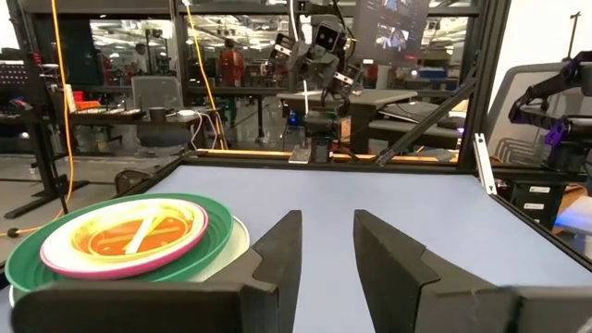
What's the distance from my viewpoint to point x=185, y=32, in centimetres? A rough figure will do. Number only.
316
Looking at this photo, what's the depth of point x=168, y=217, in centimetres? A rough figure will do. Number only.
45
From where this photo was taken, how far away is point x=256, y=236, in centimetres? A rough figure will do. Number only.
46
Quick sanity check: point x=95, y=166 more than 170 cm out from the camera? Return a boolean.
true
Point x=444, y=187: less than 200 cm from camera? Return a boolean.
true
